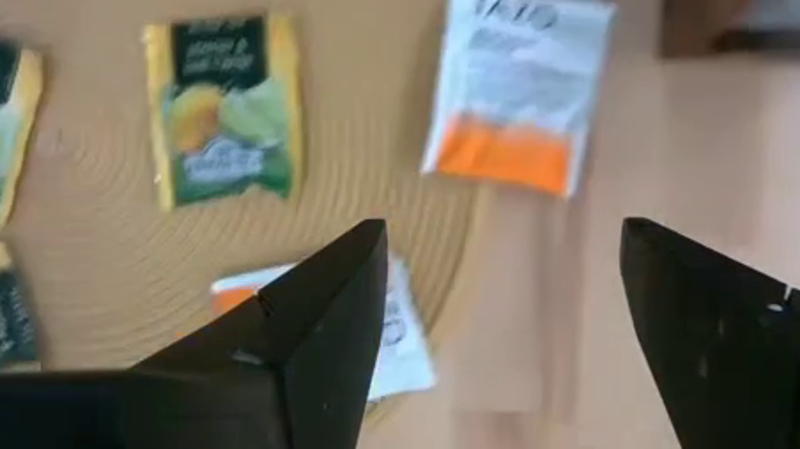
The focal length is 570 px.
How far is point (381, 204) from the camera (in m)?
0.250
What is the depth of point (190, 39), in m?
0.234
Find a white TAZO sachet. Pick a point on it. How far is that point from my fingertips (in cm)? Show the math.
Where the fingertips would meet: pixel (517, 252), depth ≈ 10.9 cm
White TAZO sachet: pixel (526, 38), depth ≈ 23.3 cm
Forward = object depth - fingertip depth = 23.3 - 10.9 = 12.4 cm
Right of the fingertips ≈ 1.6 cm
Down from the fingertips ≈ -6.6 cm
Distance = sqrt(forward^2 + right^2 + down^2) = sqrt(12.4^2 + 1.6^2 + (-6.6)^2) = 14.1 cm
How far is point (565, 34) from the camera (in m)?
0.235
